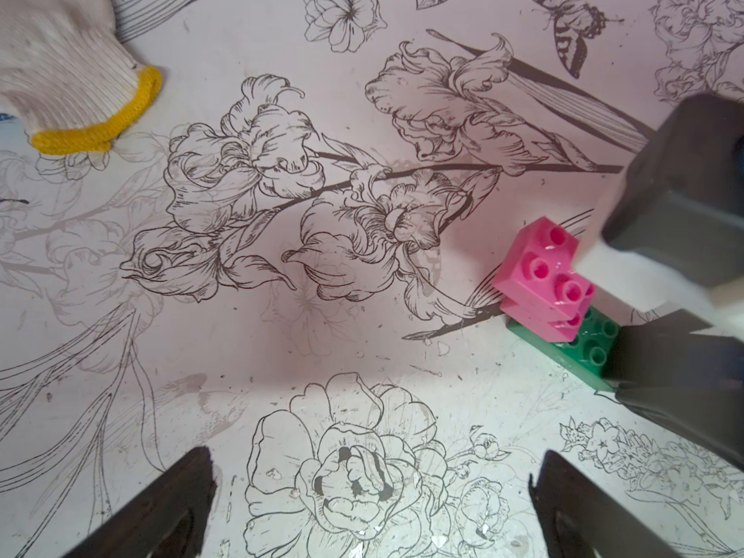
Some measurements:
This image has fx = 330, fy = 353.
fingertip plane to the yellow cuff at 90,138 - 12.5 cm
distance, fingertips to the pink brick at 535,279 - 9.5 cm
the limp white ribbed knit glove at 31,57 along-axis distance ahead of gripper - 15.2 cm
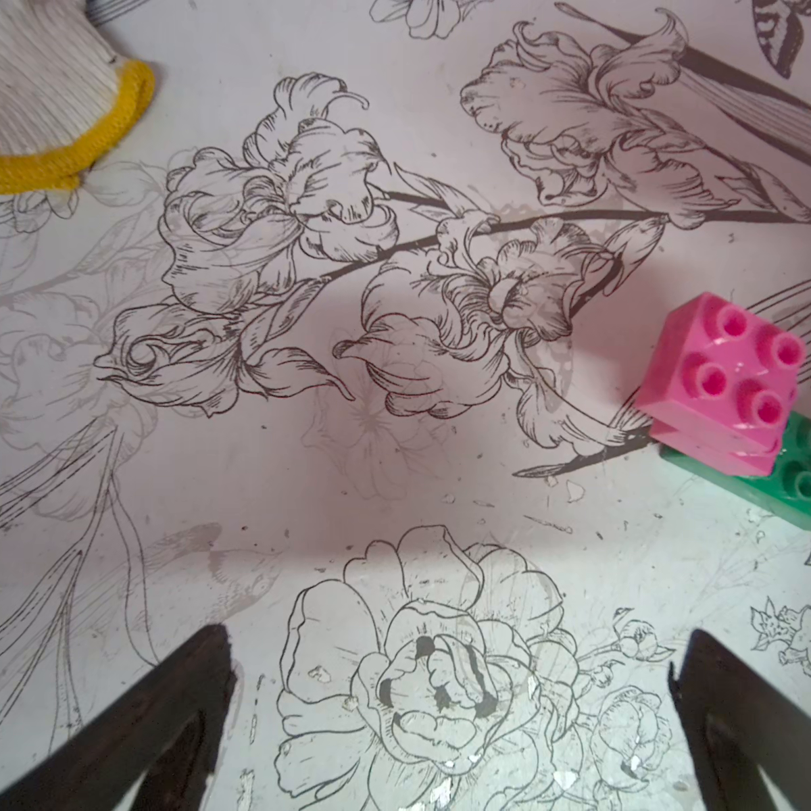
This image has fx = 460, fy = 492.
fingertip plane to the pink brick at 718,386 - 4.8 cm
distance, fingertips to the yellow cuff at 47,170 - 20.2 cm
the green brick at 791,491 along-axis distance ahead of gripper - 6.4 cm
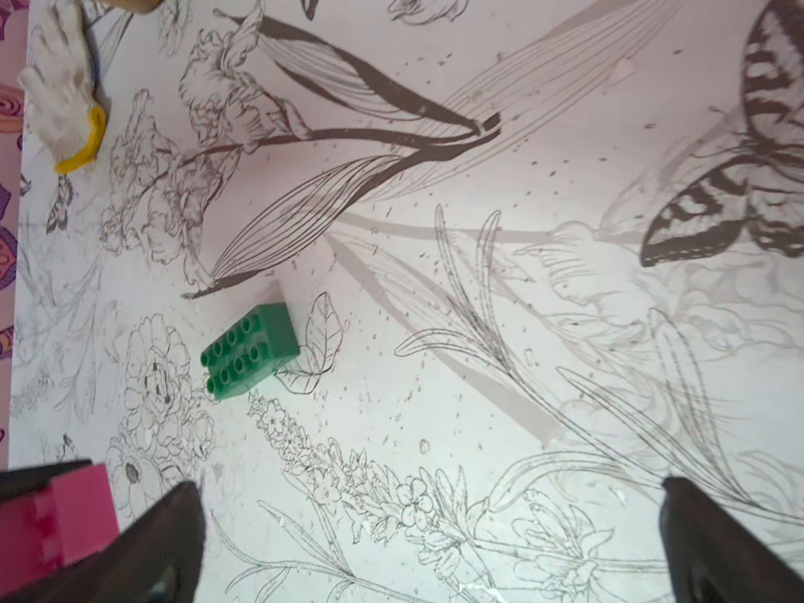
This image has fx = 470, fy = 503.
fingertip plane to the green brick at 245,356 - 15.1 cm
